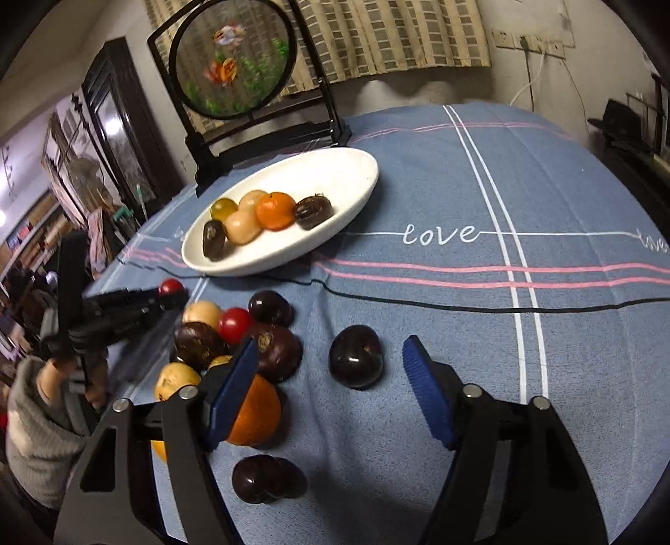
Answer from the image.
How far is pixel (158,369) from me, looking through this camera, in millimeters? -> about 191 millimeters
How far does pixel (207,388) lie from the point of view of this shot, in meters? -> about 0.073 meters
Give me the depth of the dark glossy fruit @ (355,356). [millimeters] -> about 130 millimeters
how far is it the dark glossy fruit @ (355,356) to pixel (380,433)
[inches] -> about 1.8 inches
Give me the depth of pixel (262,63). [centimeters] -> about 35.8 centimeters
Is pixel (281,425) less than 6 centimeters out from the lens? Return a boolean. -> false
